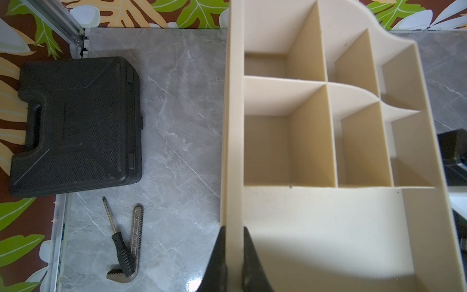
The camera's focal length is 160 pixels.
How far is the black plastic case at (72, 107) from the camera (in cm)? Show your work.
Physical span: about 22.7 cm
Opposite edges: (69, 60), (78, 190)
Apparent span = sqrt((78 - 69)^2 + (190 - 60)^2) = 130 px
Distance = focal length * physical span / apparent span = 160 * 22.7 / 130 = 27.9 cm
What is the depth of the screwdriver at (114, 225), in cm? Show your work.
Physical span: about 14.4 cm
Opposite edges: (105, 197), (130, 274)
Apparent span = sqrt((130 - 105)^2 + (274 - 197)^2) = 81 px
Distance = focal length * physical span / apparent span = 160 * 14.4 / 81 = 28.4 cm
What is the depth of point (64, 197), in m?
0.326
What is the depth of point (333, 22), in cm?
14.0
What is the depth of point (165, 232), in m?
0.326
